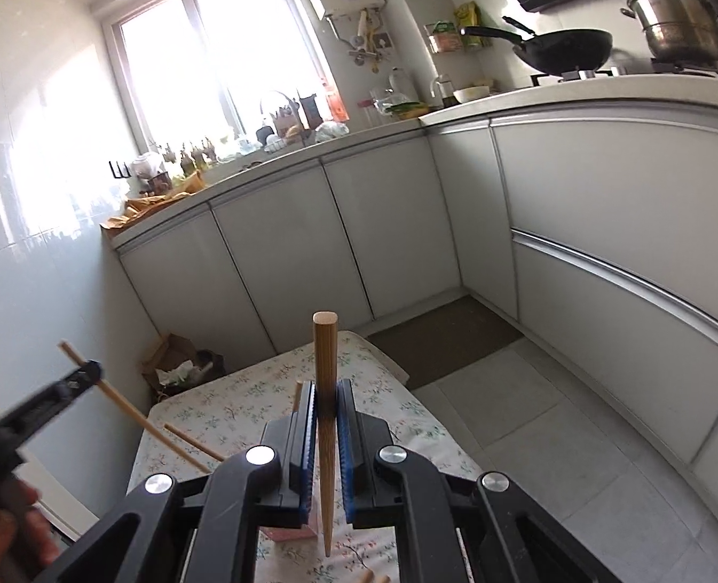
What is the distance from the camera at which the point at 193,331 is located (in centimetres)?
112.1

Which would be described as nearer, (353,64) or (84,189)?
(84,189)

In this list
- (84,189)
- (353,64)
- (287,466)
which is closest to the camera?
(287,466)

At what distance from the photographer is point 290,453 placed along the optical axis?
3.11 inches

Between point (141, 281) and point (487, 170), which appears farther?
point (141, 281)

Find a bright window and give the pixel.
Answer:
(221, 71)

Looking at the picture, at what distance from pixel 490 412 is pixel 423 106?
1.249 metres

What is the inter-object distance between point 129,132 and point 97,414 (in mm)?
1514

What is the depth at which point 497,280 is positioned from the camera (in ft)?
3.478

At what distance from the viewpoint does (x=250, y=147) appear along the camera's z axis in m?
1.500

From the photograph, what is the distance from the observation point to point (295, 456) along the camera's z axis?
0.077 m

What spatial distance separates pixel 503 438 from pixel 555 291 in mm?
407

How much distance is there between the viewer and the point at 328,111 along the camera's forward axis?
1.505 metres

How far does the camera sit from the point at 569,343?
761mm

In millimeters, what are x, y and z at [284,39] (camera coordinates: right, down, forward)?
(-363, -1401, 1383)

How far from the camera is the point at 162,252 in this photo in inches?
39.48

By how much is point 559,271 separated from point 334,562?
0.783 meters

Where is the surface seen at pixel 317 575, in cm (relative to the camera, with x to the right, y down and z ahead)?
(-4.1, 35.4, 29.6)
